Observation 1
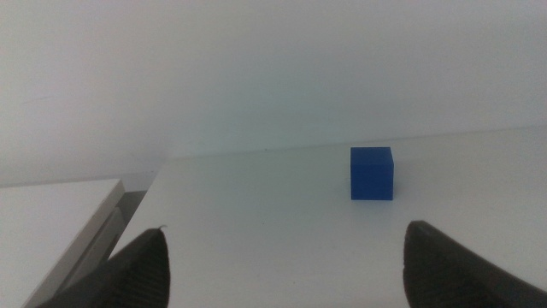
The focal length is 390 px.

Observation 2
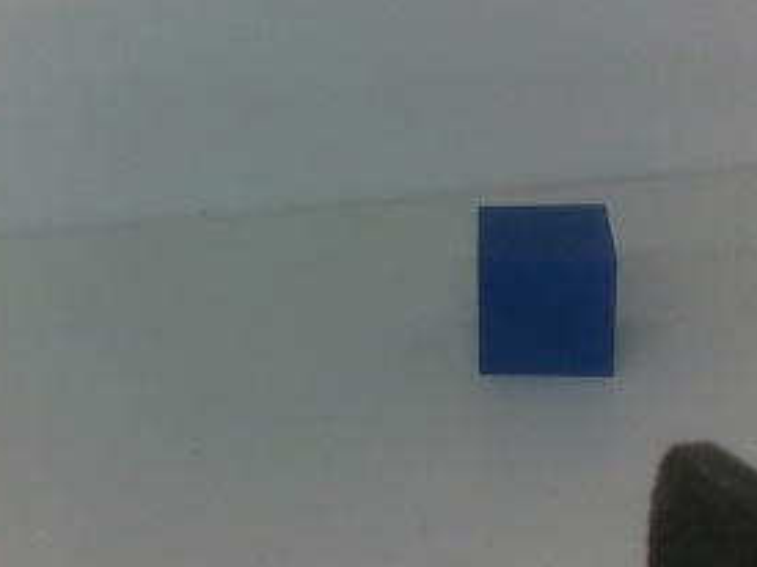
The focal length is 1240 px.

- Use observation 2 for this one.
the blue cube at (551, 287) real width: 2.0 inches.
